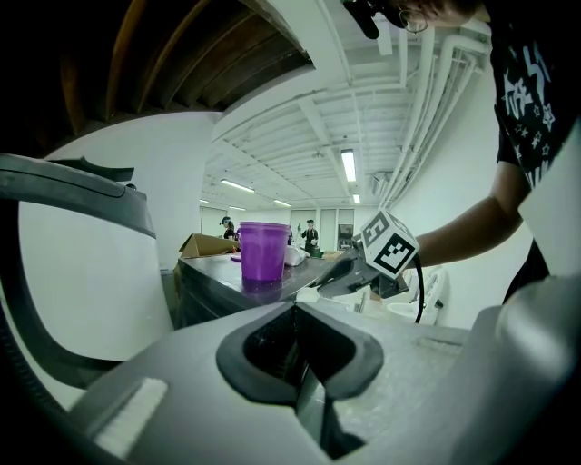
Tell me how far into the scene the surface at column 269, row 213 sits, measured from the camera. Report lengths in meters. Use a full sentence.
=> The surface at column 269, row 213 is at a depth of 5.09 metres.
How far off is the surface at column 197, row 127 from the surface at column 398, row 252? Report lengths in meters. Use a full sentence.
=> The 3D distance between the surface at column 398, row 252 and the surface at column 197, row 127 comes to 2.01 metres.
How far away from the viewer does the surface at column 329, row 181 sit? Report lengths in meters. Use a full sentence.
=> The estimated depth of the surface at column 329, row 181 from the camera is 3.76 metres.
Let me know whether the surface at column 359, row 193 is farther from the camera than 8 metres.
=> No.
